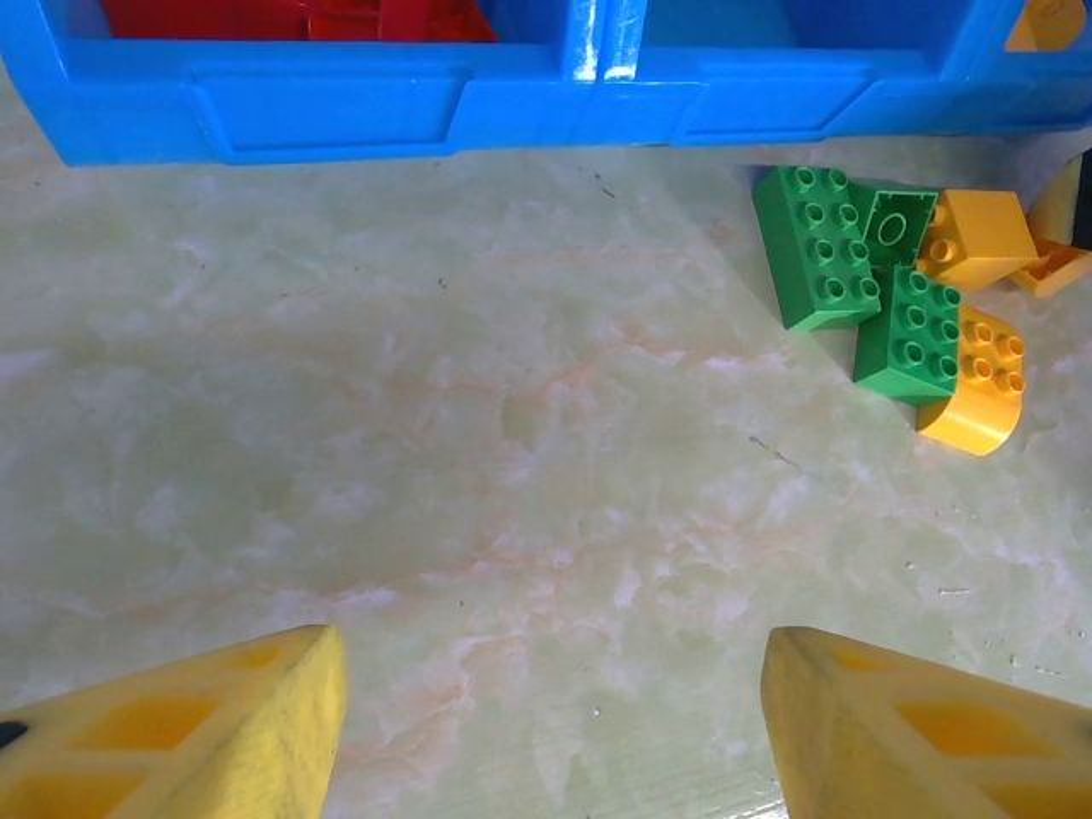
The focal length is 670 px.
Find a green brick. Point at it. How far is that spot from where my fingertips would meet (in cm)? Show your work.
Where the fingertips would meet: pixel (553, 618), depth ~ 9.5 cm
Green brick: pixel (908, 348), depth ~ 25.7 cm
Forward = object depth - fingertip depth = 25.7 - 9.5 = 16.2 cm
Right of the fingertips ~ 13.9 cm
Down from the fingertips ~ -5.3 cm
Distance = sqrt(forward**2 + right**2 + down**2) = sqrt(16.2**2 + 13.9**2 + (-5.3)**2) = 22.0 cm
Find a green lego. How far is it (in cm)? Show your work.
Position in the image: (809, 220)
Edge pixels: (797, 168), (836, 327)
Size in pixels = sqrt((836 - 797)**2 + (327 - 168)**2) = 164 px
True size ~ 6.5 cm
Depth = focal length * true size / size in pixels = 670 * 6.5 / 164 = 26.6 cm
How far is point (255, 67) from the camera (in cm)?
17.5
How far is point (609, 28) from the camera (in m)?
0.20
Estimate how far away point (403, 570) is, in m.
0.20
